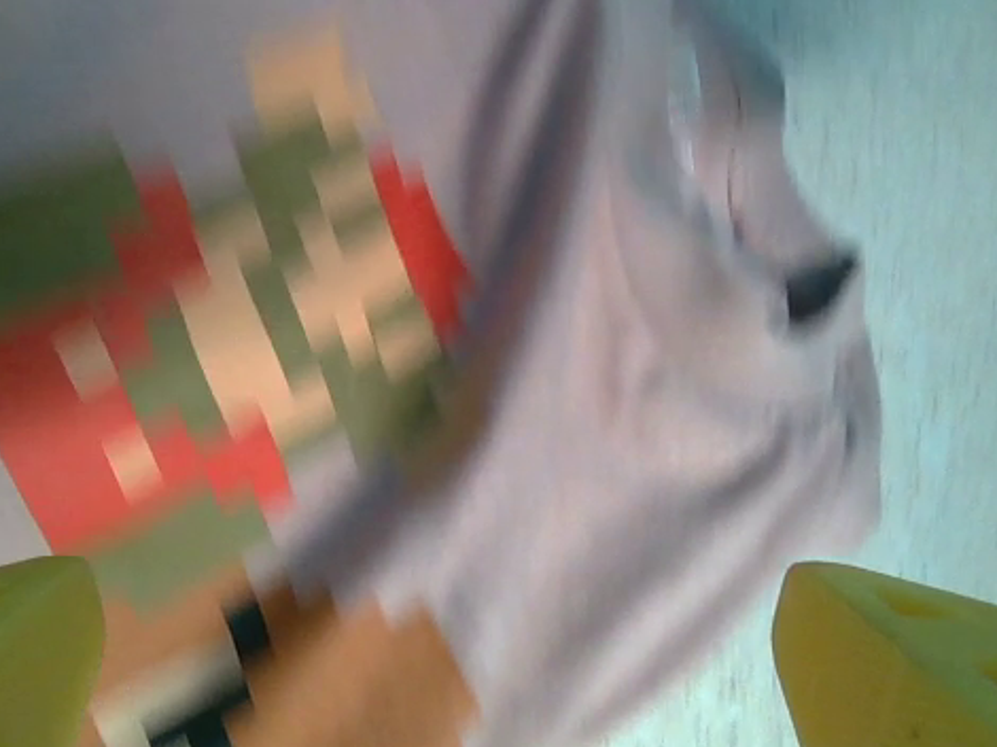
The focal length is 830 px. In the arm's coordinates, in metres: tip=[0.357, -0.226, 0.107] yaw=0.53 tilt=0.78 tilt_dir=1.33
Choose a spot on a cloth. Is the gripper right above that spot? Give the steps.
Cloth: pixel (281, 217)
Spot straight below the gripper: (219, 505)
Error right in the image ≈ 0.009 m
Error up in the image ≈ 0.054 m
Image right, in the arm's axes = (cos(yaw), sin(yaw)) = (cos(0.53), sin(0.53)) = (0.863, 0.506)
Image up, in the arm's axes = (-sin(yaw), cos(yaw)) = (-0.506, 0.863)
Move = error right × image right + error up × image up = 0.009 × (0.863, 0.506) + 0.054 × (-0.506, 0.863) = (-0.020, 0.051) m
Goal = tip + move = (0.357, -0.226) + (-0.020, 0.051) = (0.337, -0.175) m
Distance to move = √((-0.020)² + 0.051²) = 0.055 m
Lined up (within 0.02 m)? 0.055 ≥ 0.02, so no
